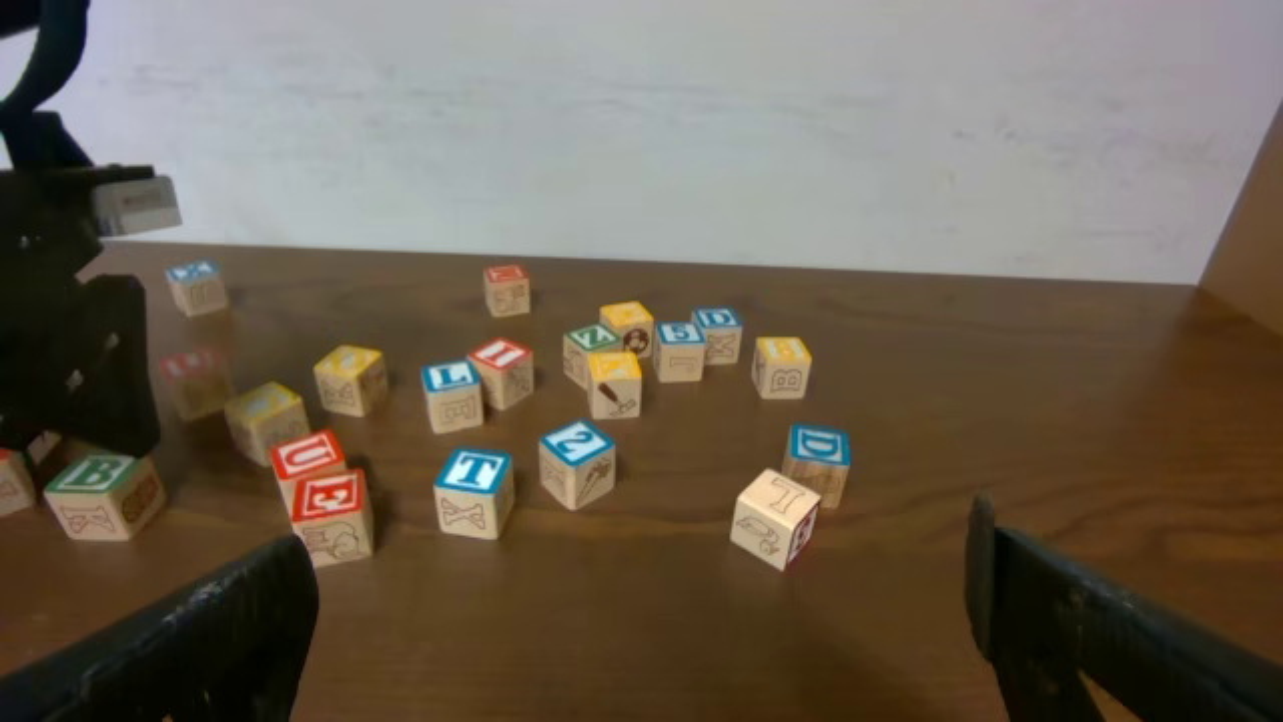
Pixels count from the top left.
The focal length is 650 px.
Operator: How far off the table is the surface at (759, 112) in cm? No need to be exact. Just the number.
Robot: 14
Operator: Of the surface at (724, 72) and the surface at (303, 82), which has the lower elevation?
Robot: surface at (303, 82)
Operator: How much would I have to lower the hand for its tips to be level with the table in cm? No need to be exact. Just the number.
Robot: 17
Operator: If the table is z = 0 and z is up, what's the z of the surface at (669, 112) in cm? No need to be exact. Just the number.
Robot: 14
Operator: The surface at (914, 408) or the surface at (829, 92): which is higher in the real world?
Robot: surface at (829, 92)
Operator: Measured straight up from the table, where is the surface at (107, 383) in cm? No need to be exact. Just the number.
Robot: 9
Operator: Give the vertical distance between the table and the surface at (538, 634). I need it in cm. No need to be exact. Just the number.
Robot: 0
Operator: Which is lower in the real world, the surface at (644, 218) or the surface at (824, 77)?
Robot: surface at (644, 218)
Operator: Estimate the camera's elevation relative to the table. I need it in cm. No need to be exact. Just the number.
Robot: 25
